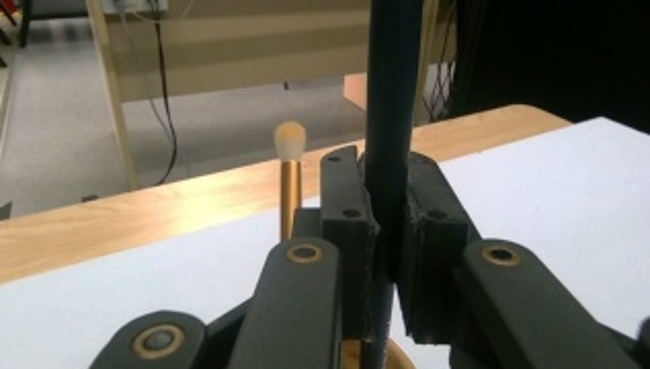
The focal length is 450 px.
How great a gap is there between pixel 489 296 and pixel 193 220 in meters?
0.302

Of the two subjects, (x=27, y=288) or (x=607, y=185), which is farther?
(x=607, y=185)

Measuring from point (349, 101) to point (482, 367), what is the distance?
229.5 centimetres

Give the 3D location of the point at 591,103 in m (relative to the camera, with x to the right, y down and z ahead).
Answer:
(0.656, -0.200, 1.081)

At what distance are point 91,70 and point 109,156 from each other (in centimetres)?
117.2

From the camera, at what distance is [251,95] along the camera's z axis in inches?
92.55

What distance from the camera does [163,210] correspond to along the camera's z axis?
35.0 centimetres

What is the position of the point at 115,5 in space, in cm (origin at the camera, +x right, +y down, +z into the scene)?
(-57.8, -49.7, 122.7)

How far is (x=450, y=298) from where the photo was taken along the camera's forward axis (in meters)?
0.083

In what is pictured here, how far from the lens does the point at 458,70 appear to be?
1.465 metres

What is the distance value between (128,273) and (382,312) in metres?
0.210

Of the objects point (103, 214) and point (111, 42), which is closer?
point (103, 214)

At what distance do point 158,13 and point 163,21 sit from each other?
0.026 metres

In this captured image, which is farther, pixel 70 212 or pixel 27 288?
pixel 70 212

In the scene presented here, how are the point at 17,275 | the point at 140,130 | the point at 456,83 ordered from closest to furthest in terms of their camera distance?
1. the point at 17,275
2. the point at 456,83
3. the point at 140,130

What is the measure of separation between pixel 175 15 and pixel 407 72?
1401 mm

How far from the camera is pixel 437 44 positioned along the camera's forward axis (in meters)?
1.763

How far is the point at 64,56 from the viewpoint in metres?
2.861

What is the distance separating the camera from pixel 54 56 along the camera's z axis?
2853 millimetres

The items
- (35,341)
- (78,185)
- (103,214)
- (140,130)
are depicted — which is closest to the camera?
(35,341)

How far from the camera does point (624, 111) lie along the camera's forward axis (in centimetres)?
100.2

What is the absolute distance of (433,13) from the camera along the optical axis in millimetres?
1694

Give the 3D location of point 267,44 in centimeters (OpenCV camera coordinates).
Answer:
(-19.4, -47.6, 150.6)
